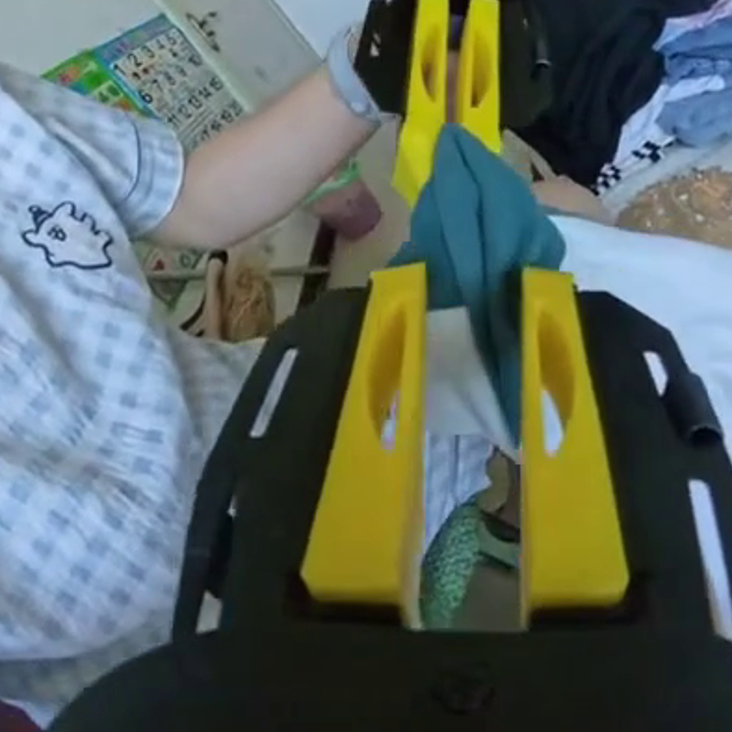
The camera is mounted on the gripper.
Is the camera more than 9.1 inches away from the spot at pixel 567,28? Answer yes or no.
Yes.
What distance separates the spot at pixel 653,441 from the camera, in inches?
The camera is 2.8 inches from the spot at pixel 653,441.
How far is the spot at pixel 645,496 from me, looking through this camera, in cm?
The depth is 6.7 centimetres.
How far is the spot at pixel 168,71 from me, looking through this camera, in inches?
The depth is 65.4 inches.
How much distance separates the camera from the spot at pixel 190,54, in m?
Its depth is about 1.778 metres.
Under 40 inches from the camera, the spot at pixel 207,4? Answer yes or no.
No.
